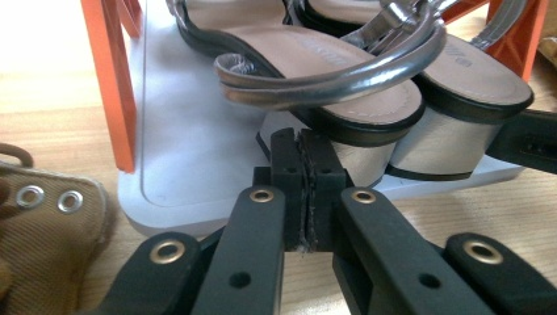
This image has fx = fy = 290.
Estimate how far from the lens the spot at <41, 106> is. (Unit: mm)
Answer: Around 157 mm
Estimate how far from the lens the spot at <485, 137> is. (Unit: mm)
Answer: Around 128 mm
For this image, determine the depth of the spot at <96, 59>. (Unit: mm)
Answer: Around 112 mm
